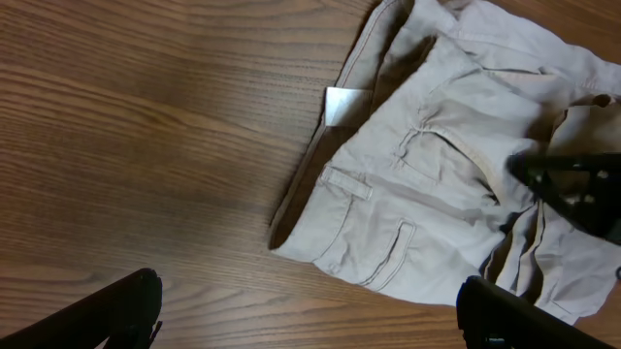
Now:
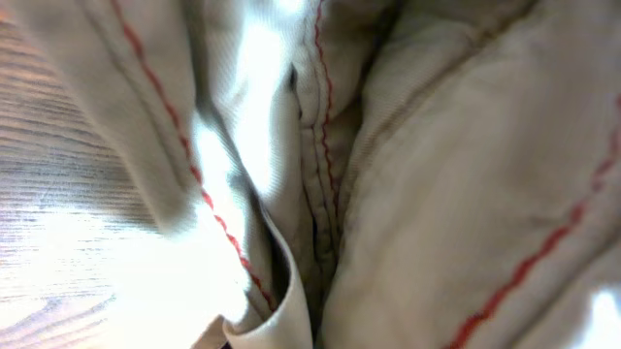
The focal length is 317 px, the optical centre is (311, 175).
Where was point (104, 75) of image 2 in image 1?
[226, 148]
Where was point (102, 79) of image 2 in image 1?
[224, 150]
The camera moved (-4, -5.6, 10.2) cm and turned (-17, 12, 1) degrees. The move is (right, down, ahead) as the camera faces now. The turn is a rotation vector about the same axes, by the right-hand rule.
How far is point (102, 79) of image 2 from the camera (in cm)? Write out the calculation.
Match in image 1: (224, 150)
Lens distortion: small
With the camera's turn undone = (224, 150) rotated by (17, -12, -1) degrees = (135, 45)
Disparity in y = 45 - 79 = -34 px
Pixels from centre = 45 - 175 = -130 px
Depth = (focal length * move down - pixels from centre * move ahead) / disparity = (317 * (-5.6) - (-130) * 10.2) / (-34) = (-1775.2 - (-1326)) / (-34) = -449.2 / (-34) = 13.2 cm
